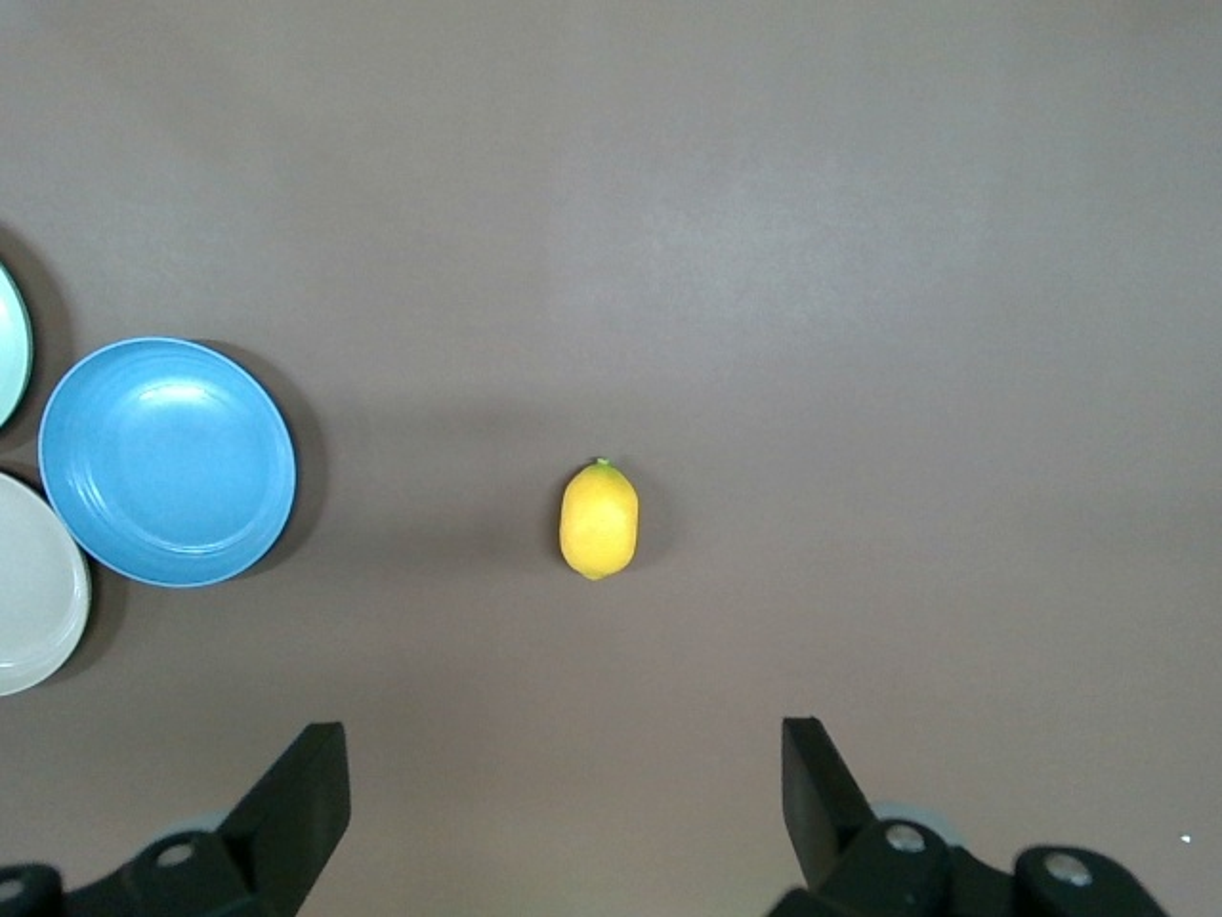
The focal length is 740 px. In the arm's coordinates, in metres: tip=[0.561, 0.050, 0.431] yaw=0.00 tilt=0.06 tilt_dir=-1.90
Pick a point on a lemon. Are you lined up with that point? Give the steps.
Lemon: pixel (600, 497)
Going straight down, the gripper lands at: (607, 441)
Gap right in the picture ≈ -0.005 m
Gap up in the picture ≈ -0.034 m
Picture right, in the arm's axes = (cos(yaw), sin(yaw)) = (cos(0.00), sin(0.00)) = (1.000, 0.000)
Picture up, in the arm's axes = (-sin(yaw), cos(yaw)) = (0.000, 1.000)
Move = gap right × picture right + gap up × picture up = -0.005 × (1.000, 0.000) + (-0.034) × (0.000, 1.000) = (-0.005, -0.034) m
Goal = tip + move = (0.561, 0.050) + (-0.005, -0.034) = (0.556, 0.016) m
Distance to move = √((-0.005)² + (-0.034)²) = 0.034 m
Lined up (within 0.02 m)? 0.034 ≥ 0.02, so no
